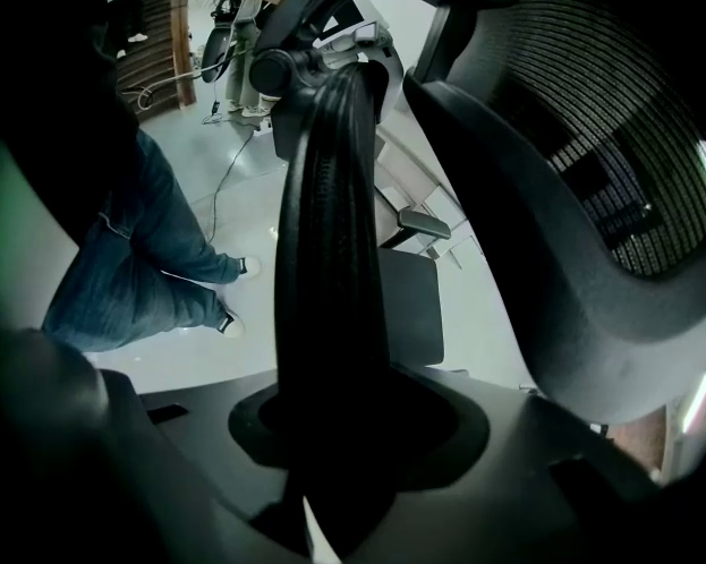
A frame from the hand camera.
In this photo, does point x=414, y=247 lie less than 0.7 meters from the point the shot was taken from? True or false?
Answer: false
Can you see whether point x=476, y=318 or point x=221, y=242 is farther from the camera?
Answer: point x=476, y=318
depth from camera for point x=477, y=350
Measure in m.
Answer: about 1.30 meters
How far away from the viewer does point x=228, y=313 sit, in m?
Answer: about 0.85 meters
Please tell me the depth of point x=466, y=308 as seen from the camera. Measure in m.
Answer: about 1.39 meters
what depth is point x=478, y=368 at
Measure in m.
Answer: about 1.25 meters
